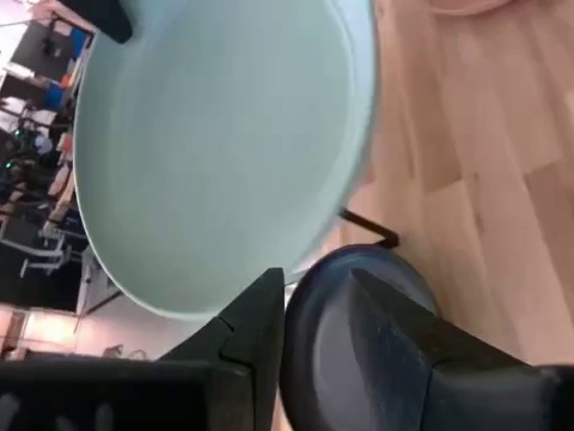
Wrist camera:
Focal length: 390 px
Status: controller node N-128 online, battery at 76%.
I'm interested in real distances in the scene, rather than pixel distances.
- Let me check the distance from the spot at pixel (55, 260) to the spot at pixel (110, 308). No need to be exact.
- 0.9 meters
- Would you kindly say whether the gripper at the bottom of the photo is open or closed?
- It is open.
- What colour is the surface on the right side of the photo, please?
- It is a light, pinkish-tan wood colour.
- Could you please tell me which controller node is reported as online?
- The controller node reported as online is N-128.
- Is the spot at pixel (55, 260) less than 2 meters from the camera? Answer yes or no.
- no
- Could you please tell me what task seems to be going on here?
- The robot seems to be handling dishes on a table.
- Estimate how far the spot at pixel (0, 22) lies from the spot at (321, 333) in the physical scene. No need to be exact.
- 4.5 meters
